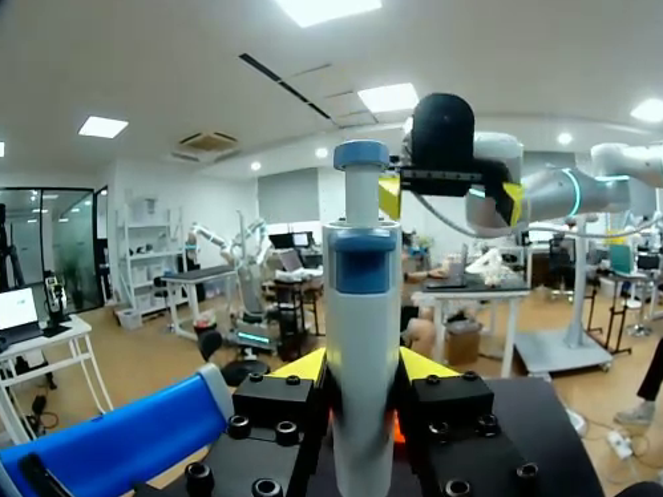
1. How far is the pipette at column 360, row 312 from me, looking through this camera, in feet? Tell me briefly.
0.3ft from the camera.
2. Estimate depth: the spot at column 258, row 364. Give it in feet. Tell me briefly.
5.4ft from the camera.
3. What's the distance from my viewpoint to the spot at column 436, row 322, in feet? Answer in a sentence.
The camera is 5.8ft from the spot at column 436, row 322.
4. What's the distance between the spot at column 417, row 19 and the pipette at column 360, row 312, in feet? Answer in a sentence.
That's roughly 7.2ft.
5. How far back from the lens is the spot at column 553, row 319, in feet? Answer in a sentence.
The depth is 8.3ft.
